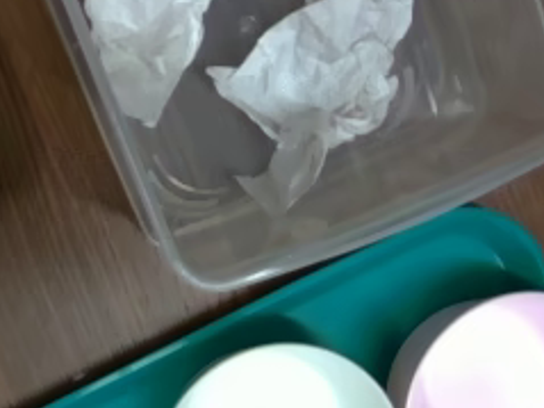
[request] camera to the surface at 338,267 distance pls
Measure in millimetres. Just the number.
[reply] 399
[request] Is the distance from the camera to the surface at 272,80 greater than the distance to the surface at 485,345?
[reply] Nope
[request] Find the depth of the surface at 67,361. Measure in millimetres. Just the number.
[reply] 365
